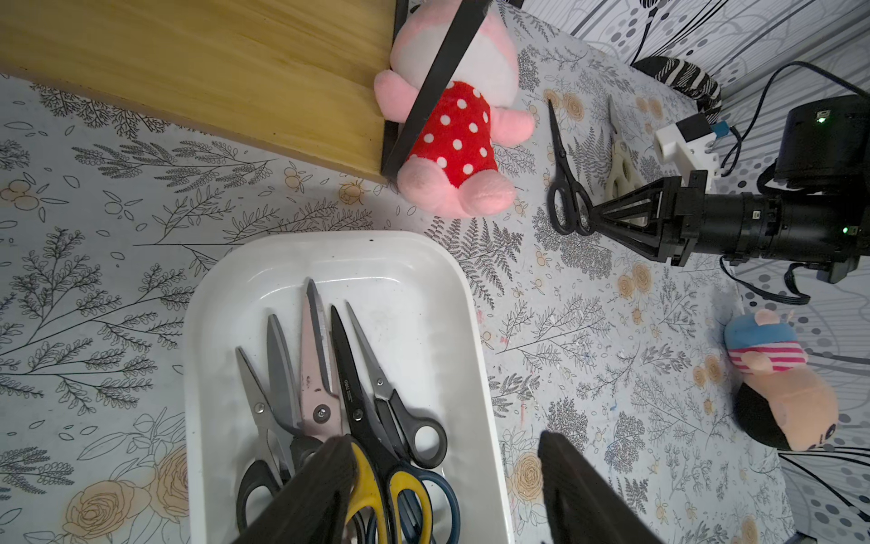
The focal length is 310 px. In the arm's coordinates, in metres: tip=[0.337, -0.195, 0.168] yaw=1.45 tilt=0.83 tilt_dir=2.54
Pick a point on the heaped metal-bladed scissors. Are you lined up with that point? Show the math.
Heaped metal-bladed scissors: pixel (330, 391)
Spot straight below the gripper: (350, 394)
Error right in the image ≈ -0.013 m
Error up in the image ≈ 0.002 m
Image right, in the arm's axes = (cos(yaw), sin(yaw)) = (cos(1.45), sin(1.45)) = (0.121, 0.993)
Image up, in the arm's axes = (-sin(yaw), cos(yaw)) = (-0.993, 0.121)
Move = error right × image right + error up × image up = -0.013 × (0.121, 0.993) + 0.002 × (-0.993, 0.121) = (-0.004, -0.013) m
Target = tip + move = (0.337, -0.195) + (-0.004, -0.013) = (0.333, -0.208) m
Distance to move = √((-0.004)² + (-0.013)²) = 0.014 m
Lined up (within 0.02 m)? 0.014 < 0.02, so yes
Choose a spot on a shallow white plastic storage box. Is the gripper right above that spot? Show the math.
Shallow white plastic storage box: pixel (470, 330)
Spot straight below the gripper: (350, 394)
Error right in the image ≈ 0.072 m
Error up in the image ≈ 0.042 m
Image right, in the arm's axes = (cos(yaw), sin(yaw)) = (cos(1.45), sin(1.45)) = (0.121, 0.993)
Image up, in the arm's axes = (-sin(yaw), cos(yaw)) = (-0.993, 0.121)
Move = error right × image right + error up × image up = 0.072 × (0.121, 0.993) + 0.042 × (-0.993, 0.121) = (-0.033, 0.077) m
Target = tip + move = (0.337, -0.195) + (-0.033, 0.077) = (0.304, -0.118) m
Distance to move = √((-0.033)² + 0.077²) = 0.084 m
Lined up (within 0.02 m)? 0.084 ≥ 0.02, so no
